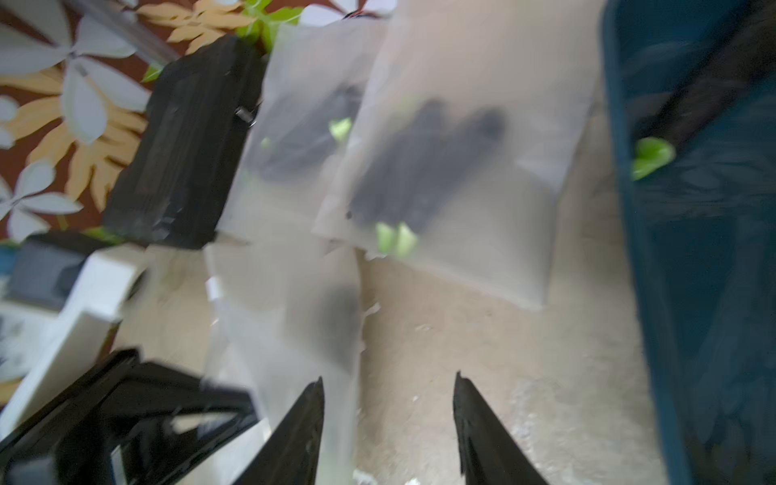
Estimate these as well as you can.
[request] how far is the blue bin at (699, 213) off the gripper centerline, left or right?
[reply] Right: 223 millimeters
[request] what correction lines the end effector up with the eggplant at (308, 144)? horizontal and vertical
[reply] Left: 108 millimeters; up: 33 millimeters
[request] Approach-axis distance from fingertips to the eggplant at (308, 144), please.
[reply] 322 millimeters
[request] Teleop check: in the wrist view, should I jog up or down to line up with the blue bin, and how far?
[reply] Up: 18 millimeters
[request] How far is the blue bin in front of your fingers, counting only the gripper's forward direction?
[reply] 122 millimeters
